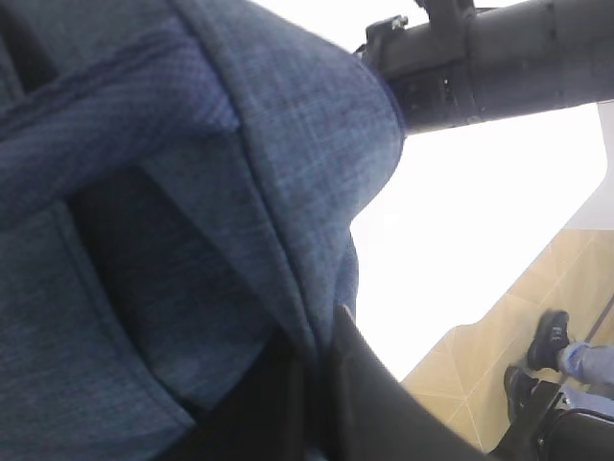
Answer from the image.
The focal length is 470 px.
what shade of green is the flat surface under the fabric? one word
White
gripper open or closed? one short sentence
It looks mostly closed, though the fingers at the bottom are dark and blurry.
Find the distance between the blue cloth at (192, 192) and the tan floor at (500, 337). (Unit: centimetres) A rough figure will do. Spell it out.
One hundred ninety-six centimetres.
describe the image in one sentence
A large piece of dark blue fabric is bunched up close to the camera over a white surface, with a black mechanical-looking part at the top right and a tan floor with someone's dark shoes at the right edge.
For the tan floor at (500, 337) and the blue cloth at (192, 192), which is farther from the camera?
The tan floor.
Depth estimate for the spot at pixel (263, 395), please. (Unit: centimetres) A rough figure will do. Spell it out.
Eight centimetres.
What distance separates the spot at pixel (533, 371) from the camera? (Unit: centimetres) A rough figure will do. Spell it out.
Two hundred one centimetres.
